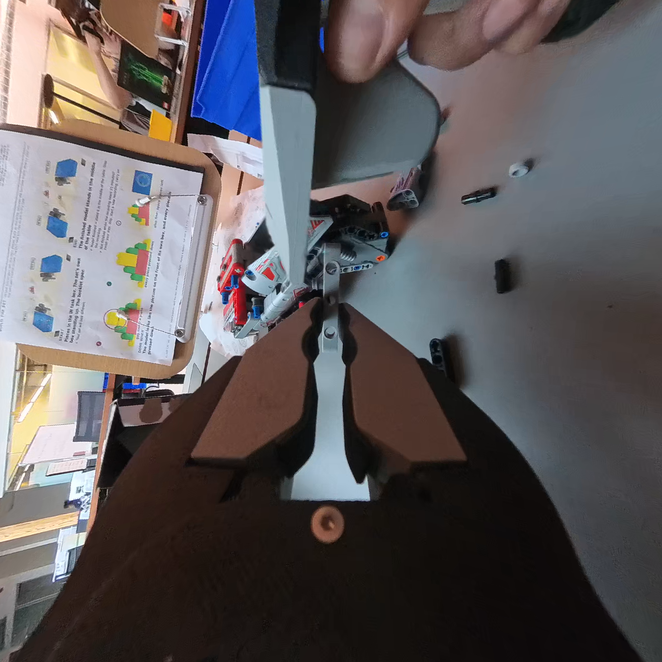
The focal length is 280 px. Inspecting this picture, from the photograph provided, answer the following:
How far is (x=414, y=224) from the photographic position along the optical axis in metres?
0.18

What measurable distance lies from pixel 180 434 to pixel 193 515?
0.02 m

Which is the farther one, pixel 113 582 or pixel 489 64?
pixel 489 64

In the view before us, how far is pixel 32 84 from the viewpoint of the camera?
4279mm

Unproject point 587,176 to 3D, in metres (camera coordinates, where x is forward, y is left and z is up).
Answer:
(0.117, -0.108, 0.065)

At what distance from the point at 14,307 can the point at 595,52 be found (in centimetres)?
61.4

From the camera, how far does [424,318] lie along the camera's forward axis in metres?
0.17

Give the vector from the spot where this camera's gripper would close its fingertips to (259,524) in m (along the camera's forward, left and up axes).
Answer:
(-0.103, 0.013, -0.050)

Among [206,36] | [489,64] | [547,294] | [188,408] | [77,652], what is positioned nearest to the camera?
[77,652]

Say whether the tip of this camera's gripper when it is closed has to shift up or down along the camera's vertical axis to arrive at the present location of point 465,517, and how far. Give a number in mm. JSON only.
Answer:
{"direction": "down", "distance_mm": 51}

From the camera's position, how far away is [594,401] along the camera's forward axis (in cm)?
10.7

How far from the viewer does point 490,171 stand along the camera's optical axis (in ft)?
0.49

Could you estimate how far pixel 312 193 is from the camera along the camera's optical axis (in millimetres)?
298

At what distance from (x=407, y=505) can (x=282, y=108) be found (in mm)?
103

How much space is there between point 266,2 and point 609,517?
0.19 metres

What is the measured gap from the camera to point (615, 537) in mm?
99

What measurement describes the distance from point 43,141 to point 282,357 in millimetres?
537

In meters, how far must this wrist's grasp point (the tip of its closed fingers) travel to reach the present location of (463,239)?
0.08

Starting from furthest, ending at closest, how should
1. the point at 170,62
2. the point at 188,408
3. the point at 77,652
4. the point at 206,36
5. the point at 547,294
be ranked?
1. the point at 170,62
2. the point at 206,36
3. the point at 547,294
4. the point at 188,408
5. the point at 77,652

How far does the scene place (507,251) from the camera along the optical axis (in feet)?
0.45

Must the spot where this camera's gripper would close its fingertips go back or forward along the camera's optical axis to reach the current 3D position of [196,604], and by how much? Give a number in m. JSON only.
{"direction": "back", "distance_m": 0.111}

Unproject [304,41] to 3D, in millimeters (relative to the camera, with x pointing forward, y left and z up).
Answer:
(71, 7, 74)

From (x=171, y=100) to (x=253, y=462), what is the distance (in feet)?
7.06

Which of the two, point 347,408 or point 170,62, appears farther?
point 170,62

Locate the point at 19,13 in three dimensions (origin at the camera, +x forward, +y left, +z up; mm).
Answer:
(4109, 4614, 4695)

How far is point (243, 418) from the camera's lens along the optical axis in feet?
0.24
